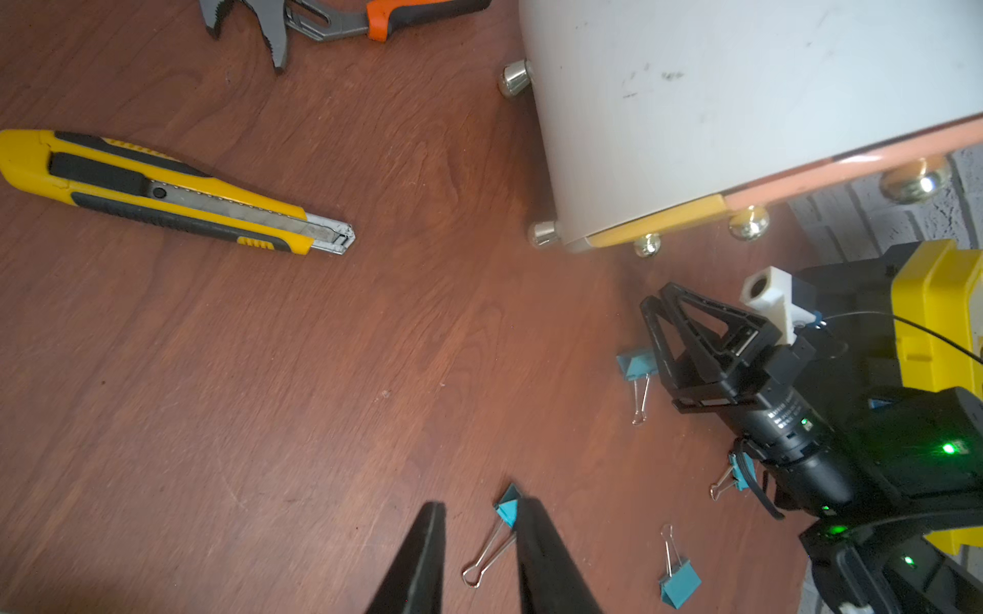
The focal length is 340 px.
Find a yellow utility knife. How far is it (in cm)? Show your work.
Pixel: (107, 175)
Edge pixels: (166, 227), (182, 163)
Size in pixels = sqrt((182 - 166)**2 + (227 - 163)**2) = 66 px
Real size ~ 3.4 cm
Depth = focal length * real size / size in pixels = 340 * 3.4 / 66 = 17.5 cm
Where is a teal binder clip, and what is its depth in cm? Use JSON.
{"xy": [636, 363], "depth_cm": 37.5}
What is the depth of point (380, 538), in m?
0.254
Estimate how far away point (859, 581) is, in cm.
24.7
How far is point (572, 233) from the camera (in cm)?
19.5
